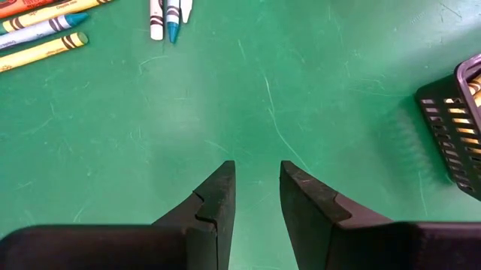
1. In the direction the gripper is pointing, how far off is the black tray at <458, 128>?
5.0 cm
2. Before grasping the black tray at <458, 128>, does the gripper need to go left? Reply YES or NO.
NO
